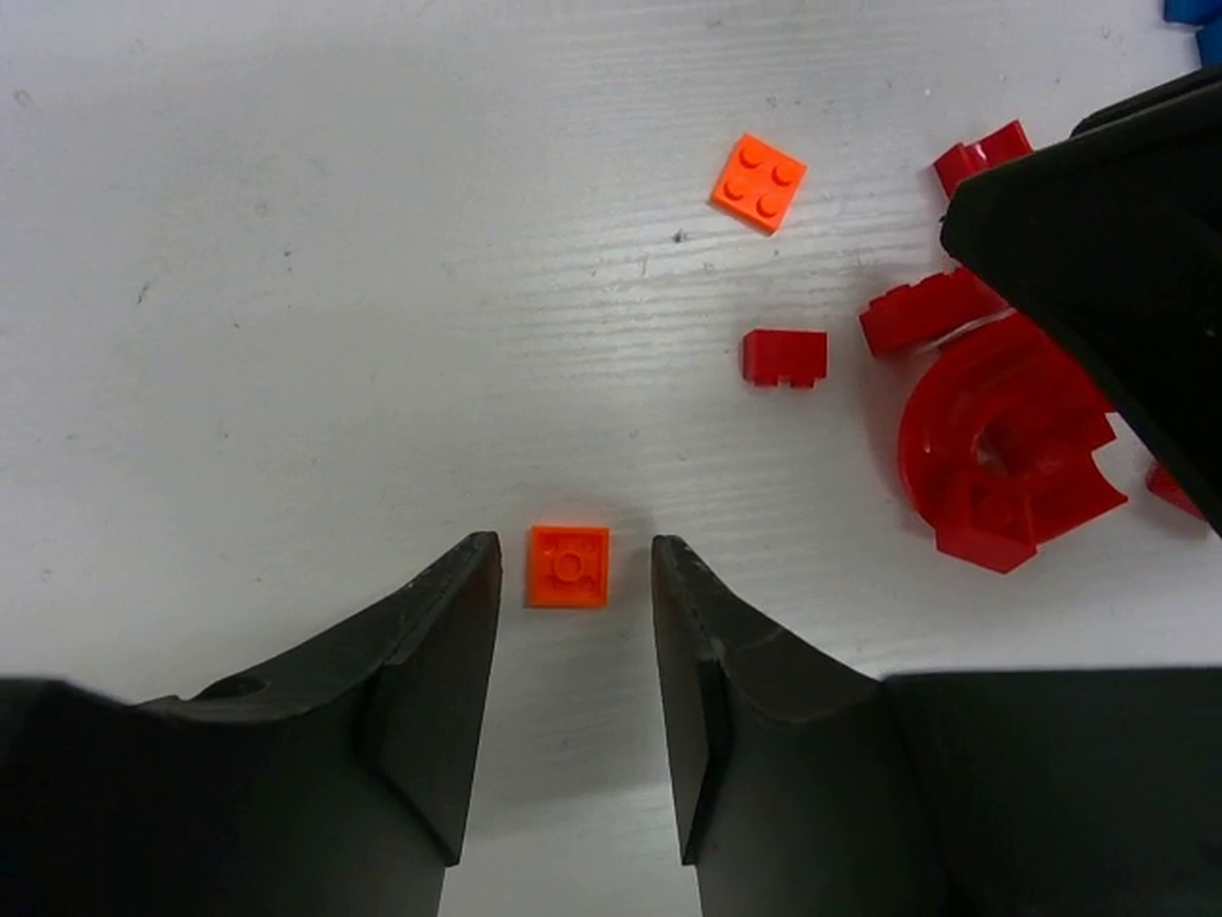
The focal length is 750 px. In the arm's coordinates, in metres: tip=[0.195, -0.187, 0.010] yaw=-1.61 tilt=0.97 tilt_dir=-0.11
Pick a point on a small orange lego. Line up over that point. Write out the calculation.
Small orange lego: pixel (757, 186)
Where the gripper would land: (585, 549)
Error right in the picture ≈ 0.037 m
Error up in the picture ≈ 0.078 m
Picture right, in the arm's axes = (cos(yaw), sin(yaw)) = (cos(-1.61), sin(-1.61)) = (-0.039, -0.999)
Picture up, in the arm's axes = (-sin(yaw), cos(yaw)) = (0.999, -0.039)
Move = error right × picture right + error up × picture up = 0.037 × (-0.039, -0.999) + 0.078 × (0.999, -0.039) = (0.076, -0.040) m
Target = tip + move = (0.195, -0.187) + (0.076, -0.040) = (0.271, -0.227) m
Length of the move = √(0.076² + (-0.040)²) = 0.086 m
Lined up to begin with (within 0.02 m)? 0.086 ≥ 0.02, so no
